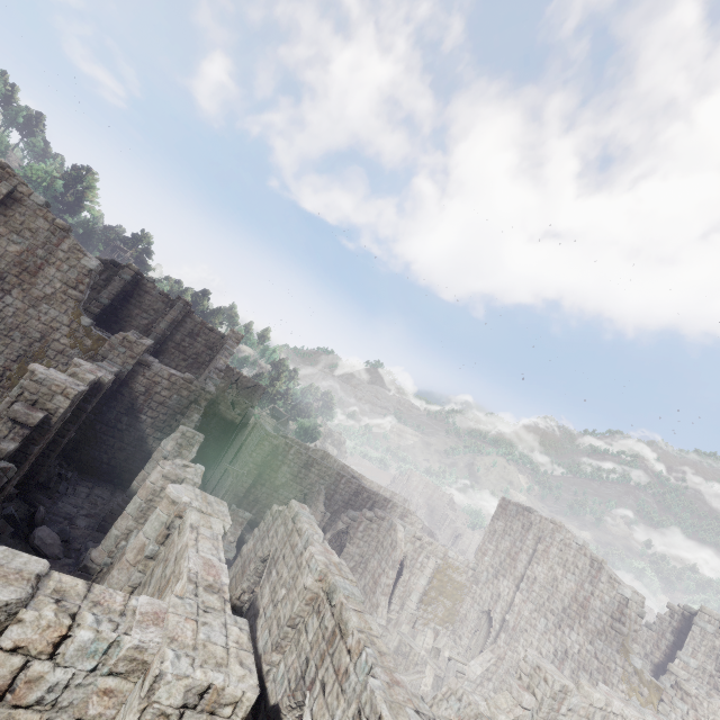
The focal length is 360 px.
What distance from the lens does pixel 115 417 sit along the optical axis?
20.9 meters

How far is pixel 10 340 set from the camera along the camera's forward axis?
18828 millimetres

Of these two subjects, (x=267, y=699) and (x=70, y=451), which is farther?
(x=70, y=451)

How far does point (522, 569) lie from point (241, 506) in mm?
21186

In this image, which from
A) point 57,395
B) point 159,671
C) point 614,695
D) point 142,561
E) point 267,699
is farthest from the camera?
point 614,695

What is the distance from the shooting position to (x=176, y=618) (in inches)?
185

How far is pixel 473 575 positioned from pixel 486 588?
1.29 metres

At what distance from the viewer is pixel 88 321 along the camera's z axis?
20.1 metres

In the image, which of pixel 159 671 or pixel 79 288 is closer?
pixel 159 671

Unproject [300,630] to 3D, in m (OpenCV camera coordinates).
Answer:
(-1.56, 7.16, 9.53)

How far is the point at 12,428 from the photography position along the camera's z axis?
35.1 feet

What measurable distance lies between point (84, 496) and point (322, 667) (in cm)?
1642

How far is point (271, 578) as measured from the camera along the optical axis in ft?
42.0

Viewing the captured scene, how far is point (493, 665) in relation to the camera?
925 inches

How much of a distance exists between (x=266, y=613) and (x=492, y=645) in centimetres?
2068

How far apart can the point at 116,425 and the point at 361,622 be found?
19235 mm

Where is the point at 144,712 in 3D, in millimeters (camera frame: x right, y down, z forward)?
(-2311, 3783, 3861)

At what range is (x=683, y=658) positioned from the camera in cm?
2297

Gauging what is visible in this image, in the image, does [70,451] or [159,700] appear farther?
[70,451]

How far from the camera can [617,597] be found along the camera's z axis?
829 inches

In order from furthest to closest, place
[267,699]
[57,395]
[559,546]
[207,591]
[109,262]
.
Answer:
1. [109,262]
2. [559,546]
3. [57,395]
4. [267,699]
5. [207,591]

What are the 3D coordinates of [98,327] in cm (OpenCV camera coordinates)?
(-1924, -236, 2648)

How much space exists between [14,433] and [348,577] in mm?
10692
